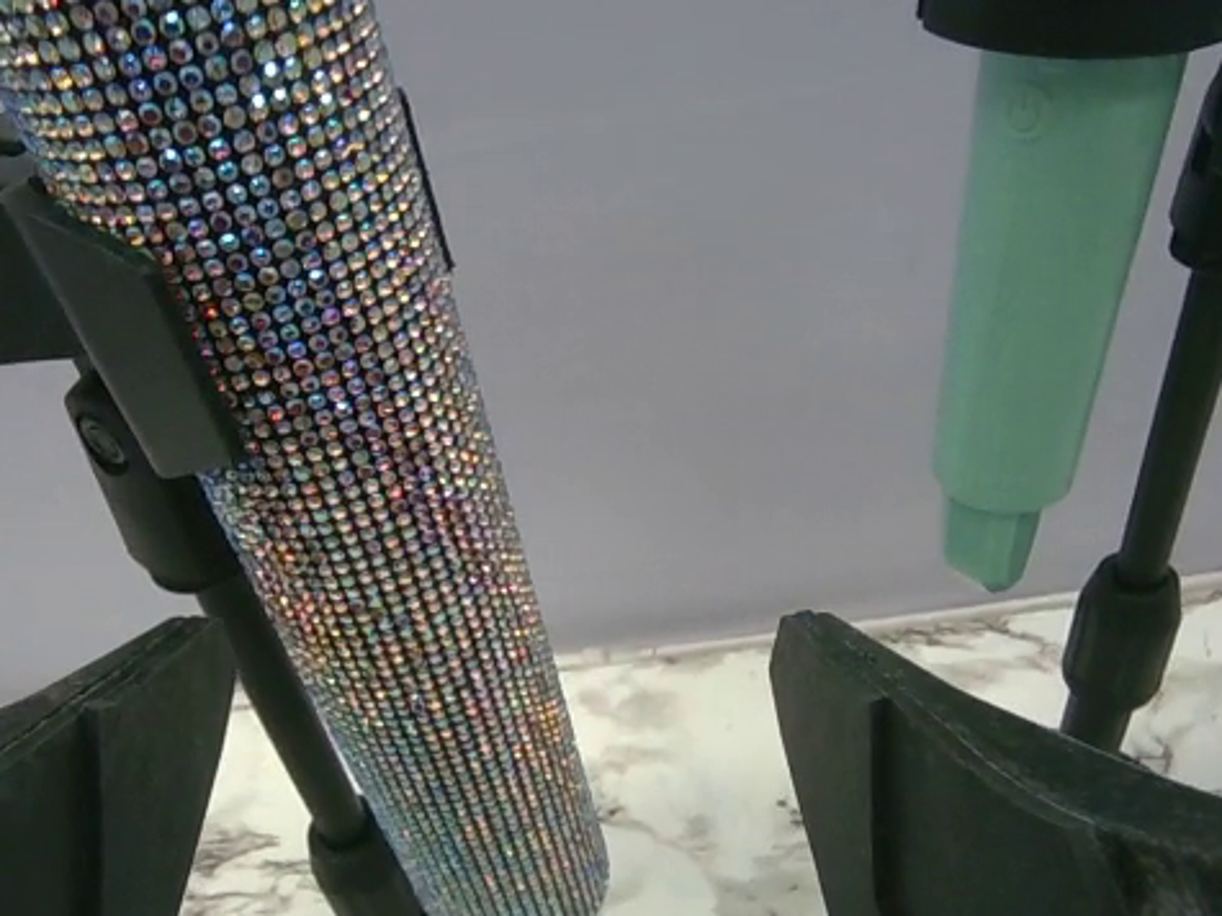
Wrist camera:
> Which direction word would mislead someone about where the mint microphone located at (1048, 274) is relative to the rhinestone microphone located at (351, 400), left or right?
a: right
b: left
b
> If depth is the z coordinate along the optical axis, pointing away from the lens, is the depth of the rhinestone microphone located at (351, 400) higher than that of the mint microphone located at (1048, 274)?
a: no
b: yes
a
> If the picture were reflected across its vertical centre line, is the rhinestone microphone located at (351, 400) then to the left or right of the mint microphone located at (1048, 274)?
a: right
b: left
a
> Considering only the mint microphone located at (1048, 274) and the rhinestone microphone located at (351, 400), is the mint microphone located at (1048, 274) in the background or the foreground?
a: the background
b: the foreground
a
